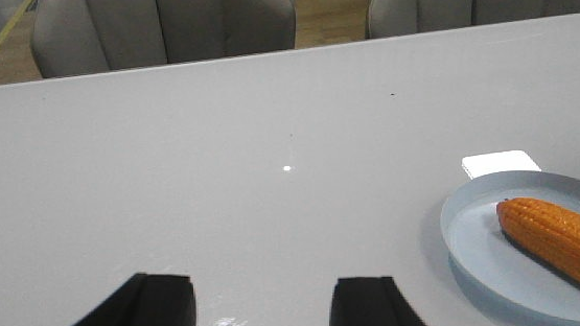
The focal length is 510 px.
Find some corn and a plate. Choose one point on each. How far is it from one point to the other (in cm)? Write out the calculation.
Corn: at (552, 239), depth ≈ 42.6 cm
Plate: at (479, 253), depth ≈ 45.8 cm
Offset in the image plane ≈ 4.9 cm
Depth offset = 45.8 - 42.6 = 3.2 cm
Distance = √(offset in the image plane² + depth offset²) = √(4.9² + 3.2²) = 5.9 cm
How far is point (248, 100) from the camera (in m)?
0.71
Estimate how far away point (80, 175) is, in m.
0.60
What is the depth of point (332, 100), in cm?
69.3
